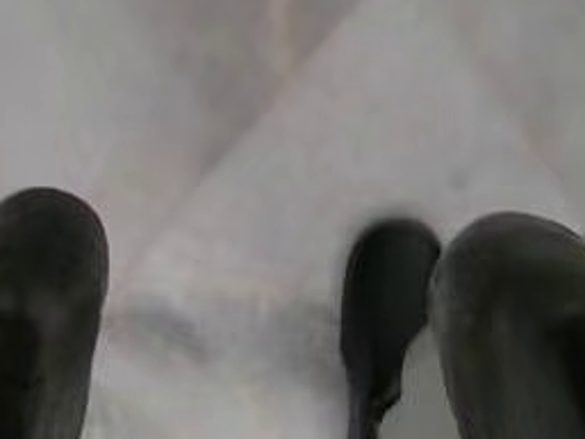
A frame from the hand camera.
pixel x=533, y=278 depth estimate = 3.4 in
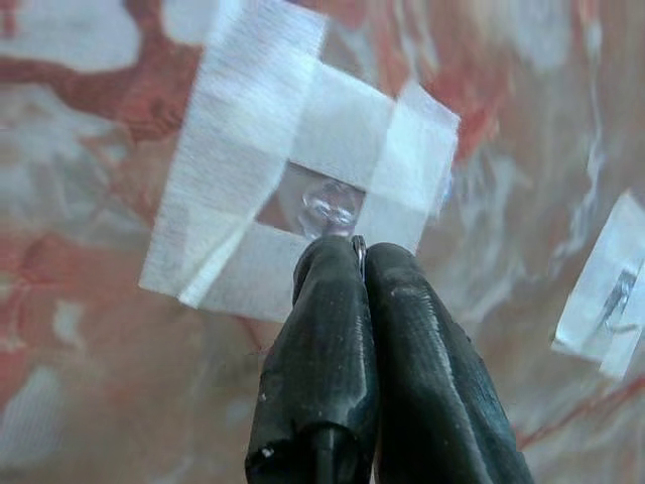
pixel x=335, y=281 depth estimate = 2.7 in
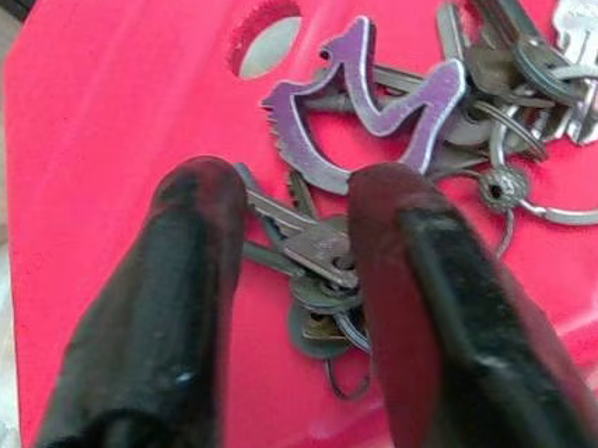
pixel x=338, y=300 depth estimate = 4.8 in
